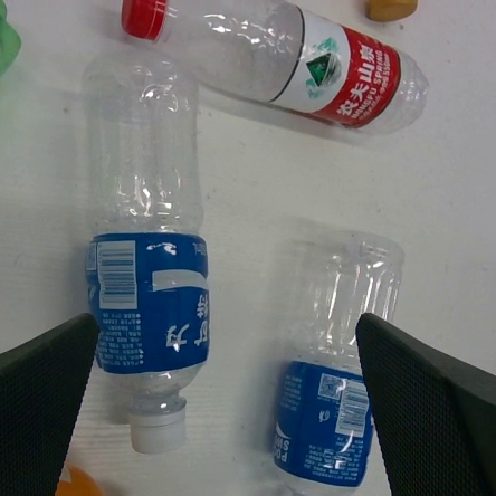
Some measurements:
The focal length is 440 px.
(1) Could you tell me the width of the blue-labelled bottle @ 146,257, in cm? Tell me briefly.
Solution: Looks like 6.0 cm.
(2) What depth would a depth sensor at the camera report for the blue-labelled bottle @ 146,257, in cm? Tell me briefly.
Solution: 21.1 cm.
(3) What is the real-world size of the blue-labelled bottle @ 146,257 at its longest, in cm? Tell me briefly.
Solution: 24.2 cm.
